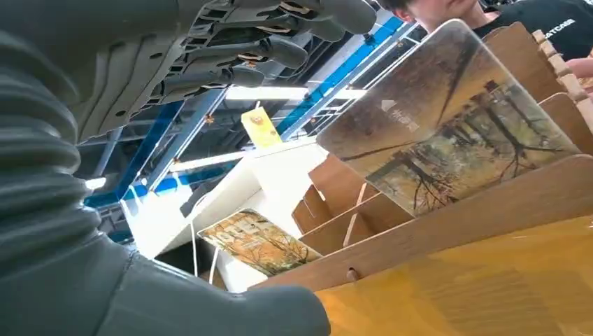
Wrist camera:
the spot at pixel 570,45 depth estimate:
0.595 m.
